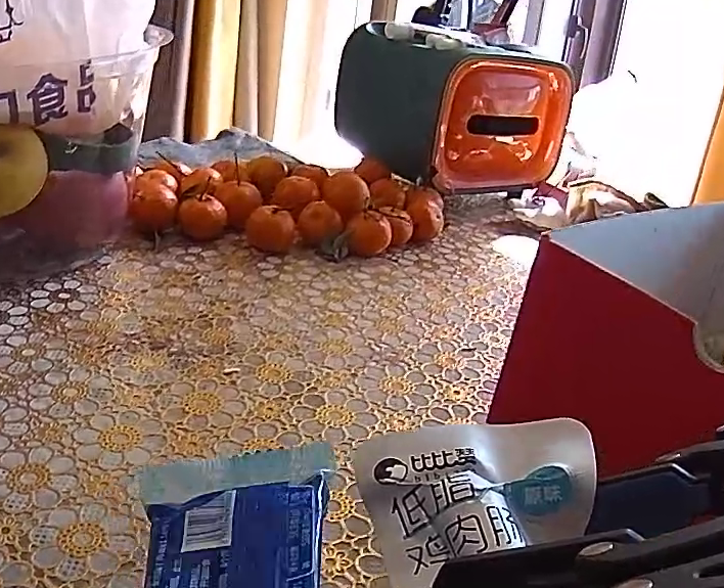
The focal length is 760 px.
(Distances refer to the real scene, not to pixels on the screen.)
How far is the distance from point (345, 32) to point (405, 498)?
5.365 feet

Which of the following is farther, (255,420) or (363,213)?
(363,213)

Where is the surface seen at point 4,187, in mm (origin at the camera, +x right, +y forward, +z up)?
(-210, 425, 71)

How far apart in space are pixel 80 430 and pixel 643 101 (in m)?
2.681

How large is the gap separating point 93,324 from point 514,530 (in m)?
0.306

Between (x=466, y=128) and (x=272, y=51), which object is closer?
(x=466, y=128)

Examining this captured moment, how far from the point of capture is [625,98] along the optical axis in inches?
104.25

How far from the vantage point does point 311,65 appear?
1.676m

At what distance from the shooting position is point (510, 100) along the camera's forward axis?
0.682 meters

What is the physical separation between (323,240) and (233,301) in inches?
4.28

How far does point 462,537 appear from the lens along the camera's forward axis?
18.3cm

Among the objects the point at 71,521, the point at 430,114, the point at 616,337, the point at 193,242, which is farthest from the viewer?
the point at 430,114

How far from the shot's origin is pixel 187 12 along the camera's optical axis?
1453 millimetres

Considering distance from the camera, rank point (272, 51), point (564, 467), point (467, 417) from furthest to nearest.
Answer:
point (272, 51) → point (467, 417) → point (564, 467)

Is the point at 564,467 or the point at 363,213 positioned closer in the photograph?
the point at 564,467

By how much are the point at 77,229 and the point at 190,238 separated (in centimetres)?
9.0

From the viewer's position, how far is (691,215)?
474 mm

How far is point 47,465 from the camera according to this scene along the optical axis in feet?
1.022

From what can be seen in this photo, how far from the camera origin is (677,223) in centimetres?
46.1

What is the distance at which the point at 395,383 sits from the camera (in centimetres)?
42.0

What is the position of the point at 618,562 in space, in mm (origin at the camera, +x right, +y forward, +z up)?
(49, 131, -47)

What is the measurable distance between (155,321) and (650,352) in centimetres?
27.3

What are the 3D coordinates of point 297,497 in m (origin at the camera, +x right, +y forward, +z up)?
(-0.014, 0.164, -0.045)
